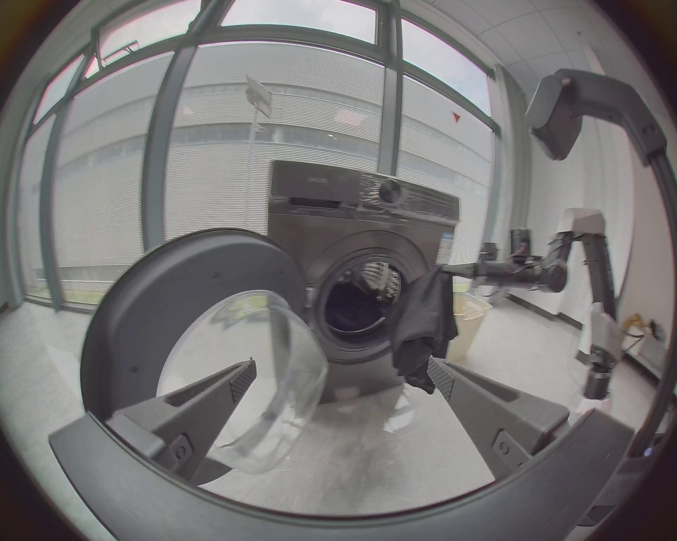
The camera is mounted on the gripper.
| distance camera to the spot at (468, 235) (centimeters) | 170.8 |
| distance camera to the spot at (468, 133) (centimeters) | 120.6 |
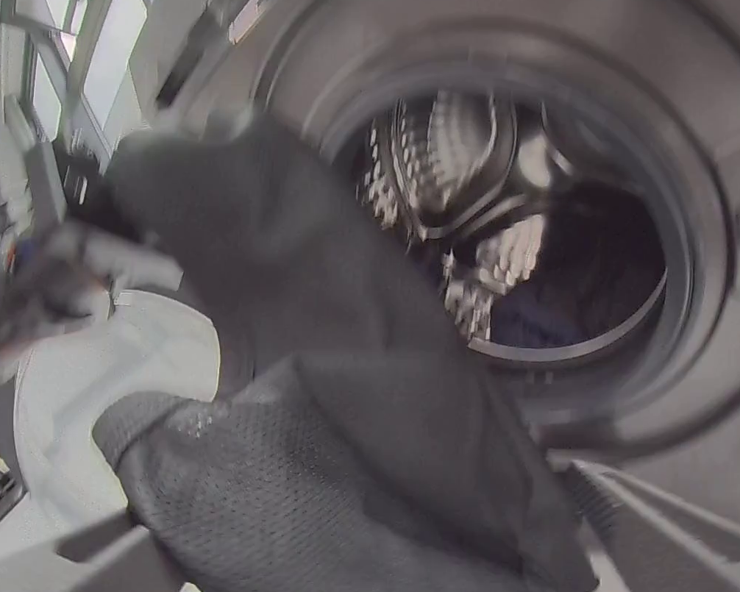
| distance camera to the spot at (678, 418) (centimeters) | 24.0 |
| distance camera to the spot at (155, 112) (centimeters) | 37.3 |
